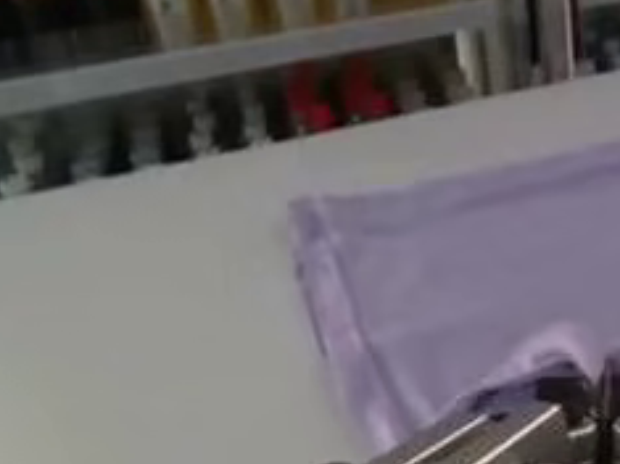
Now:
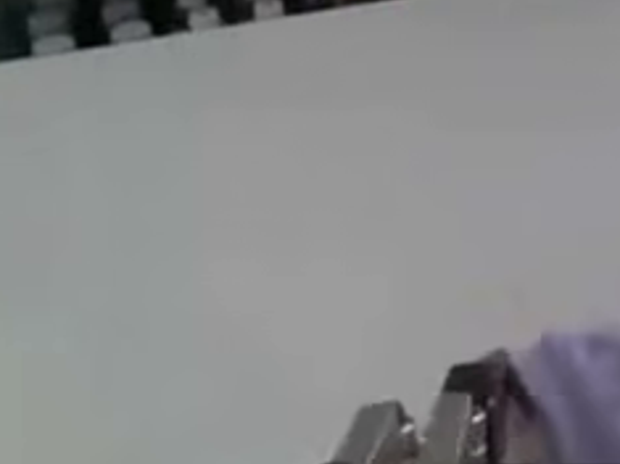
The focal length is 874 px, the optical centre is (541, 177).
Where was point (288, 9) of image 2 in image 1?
[276, 139]
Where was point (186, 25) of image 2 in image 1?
[192, 158]
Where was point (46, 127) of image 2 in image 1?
[49, 232]
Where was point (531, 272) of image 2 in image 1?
[315, 299]
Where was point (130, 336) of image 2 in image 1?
[79, 340]
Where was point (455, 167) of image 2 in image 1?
[292, 243]
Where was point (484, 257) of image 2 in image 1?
[291, 292]
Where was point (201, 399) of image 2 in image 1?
[111, 368]
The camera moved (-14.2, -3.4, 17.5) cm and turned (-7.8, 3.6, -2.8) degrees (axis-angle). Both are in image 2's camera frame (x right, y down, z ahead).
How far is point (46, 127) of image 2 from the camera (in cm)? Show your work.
In image 1: (49, 232)
Lens distortion: small
Corrected for the turn = (49, 232) rotated by (7.8, -3.6, 2.8) degrees = (-27, 86)
Parallax in x = -27 - 46 = -73 px
Pixels from centre = -27 - 541 = -568 px
Depth = (focal length * move right - pixels from centre * move ahead) / parallax = (874 * (-14.2) - (-568) * 17.5) / (-73) = (-12410.8 - (-9940)) / (-73) = -2470.8 / (-73) = 33.8 cm
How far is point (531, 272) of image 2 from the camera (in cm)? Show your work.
In image 1: (315, 299)
Lens distortion: small
Corrected for the turn = (315, 299) rotated by (7.8, -3.6, 2.8) degrees = (255, 168)
Parallax in x = 255 - 531 = -276 px
Pixels from centre = 255 - 541 = -286 px
Depth = (focal length * move right - pixels from centre * move ahead) / parallax = (874 * (-14.2) - (-286) * 17.5) / (-276) = (-12410.8 - (-5005)) / (-276) = -7405.8 / (-276) = 26.8 cm
